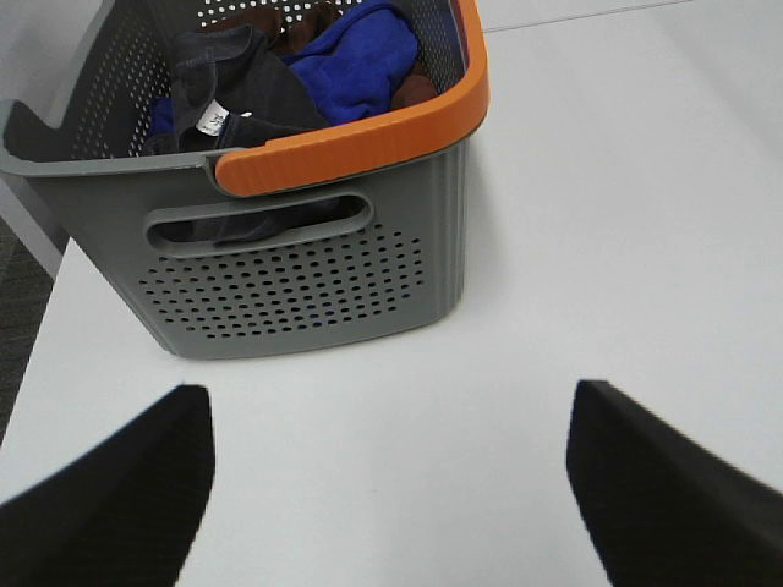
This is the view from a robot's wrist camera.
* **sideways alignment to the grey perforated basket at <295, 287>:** Left 5.5 cm.
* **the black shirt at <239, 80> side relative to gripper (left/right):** Left.
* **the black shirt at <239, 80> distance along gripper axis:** 42.9 cm.
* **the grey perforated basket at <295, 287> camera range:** 37.4 cm.
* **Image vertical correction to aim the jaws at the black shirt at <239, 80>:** Up.
